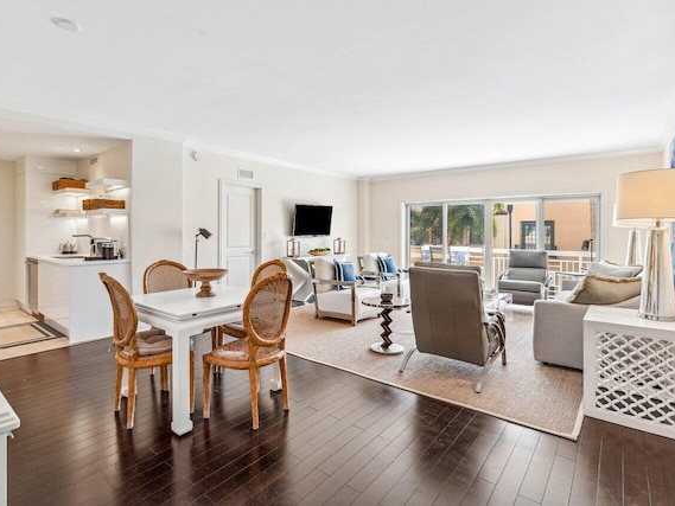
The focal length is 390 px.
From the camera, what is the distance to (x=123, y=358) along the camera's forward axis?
256 centimetres

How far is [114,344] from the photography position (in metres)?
2.61

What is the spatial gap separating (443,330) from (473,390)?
523 millimetres

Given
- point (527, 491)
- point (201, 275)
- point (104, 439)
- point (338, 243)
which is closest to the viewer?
point (527, 491)

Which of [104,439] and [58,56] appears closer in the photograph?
[104,439]

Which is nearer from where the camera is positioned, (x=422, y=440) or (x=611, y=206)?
(x=422, y=440)

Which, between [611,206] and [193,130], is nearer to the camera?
[193,130]

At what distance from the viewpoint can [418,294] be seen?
3.40 meters

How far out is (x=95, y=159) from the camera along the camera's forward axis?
5508 mm

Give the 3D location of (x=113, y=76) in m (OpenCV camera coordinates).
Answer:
(-1.93, -1.52, 3.25)

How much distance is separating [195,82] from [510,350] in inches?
163

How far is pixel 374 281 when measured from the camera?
786cm

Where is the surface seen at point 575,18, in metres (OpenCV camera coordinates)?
(1.51, -1.49, 2.50)

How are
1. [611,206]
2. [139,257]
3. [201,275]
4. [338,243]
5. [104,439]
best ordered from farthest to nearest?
[338,243] → [611,206] → [139,257] → [201,275] → [104,439]

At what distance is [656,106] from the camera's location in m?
4.20

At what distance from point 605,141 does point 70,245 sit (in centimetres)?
815

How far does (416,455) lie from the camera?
7.39 ft

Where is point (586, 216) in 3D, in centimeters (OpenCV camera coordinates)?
(427, -63, 676)

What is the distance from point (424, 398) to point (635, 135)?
4.93 meters

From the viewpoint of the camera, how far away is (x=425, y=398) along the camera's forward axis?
2.99 metres

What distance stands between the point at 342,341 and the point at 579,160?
207 inches

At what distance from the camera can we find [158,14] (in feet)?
7.80

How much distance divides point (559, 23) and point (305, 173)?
217 inches
